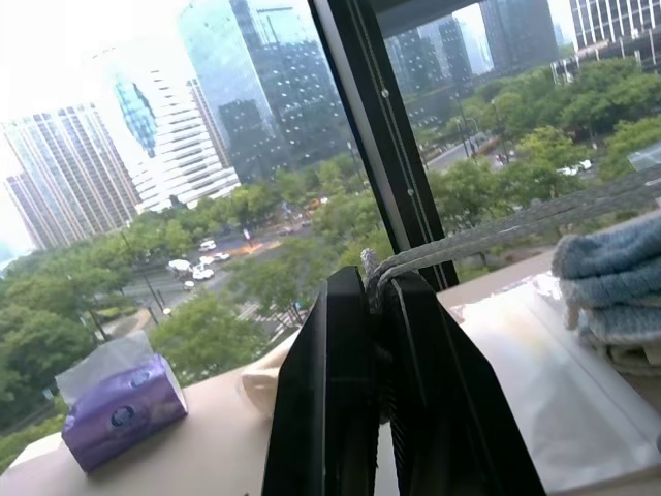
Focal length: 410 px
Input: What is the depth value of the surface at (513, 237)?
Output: Approximately 8.3 cm
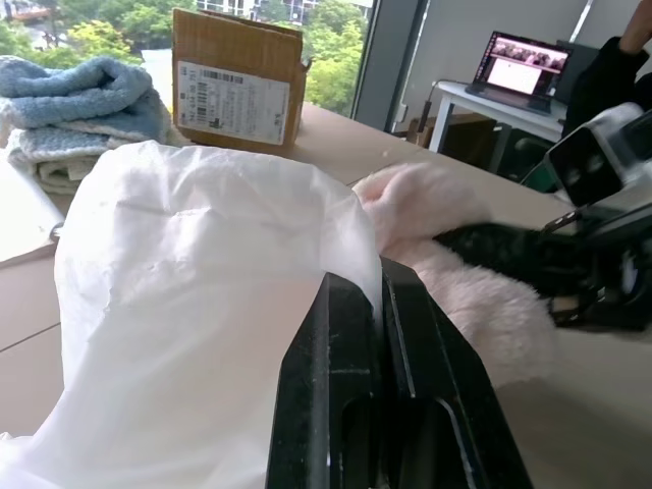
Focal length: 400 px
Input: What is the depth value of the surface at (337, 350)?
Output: Approximately 6.3 cm
